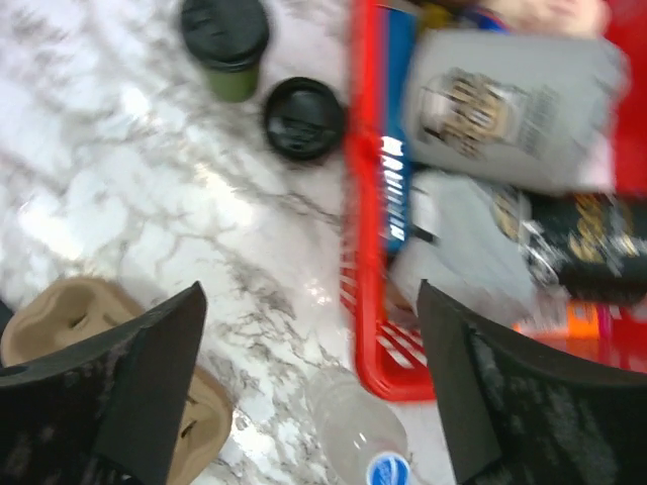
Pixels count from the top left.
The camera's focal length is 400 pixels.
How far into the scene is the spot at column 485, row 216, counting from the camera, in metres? 0.291 metres
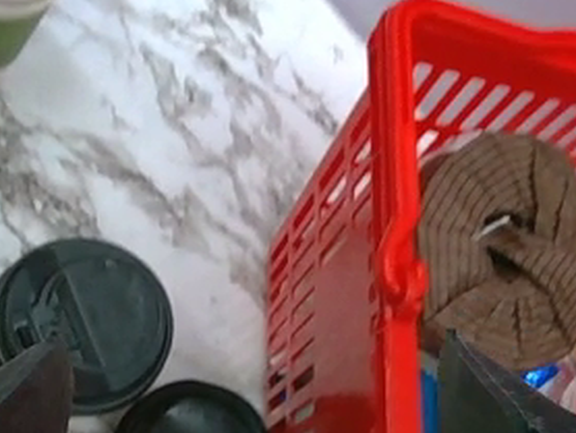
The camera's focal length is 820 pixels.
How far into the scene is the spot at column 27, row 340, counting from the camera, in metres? 0.374 metres
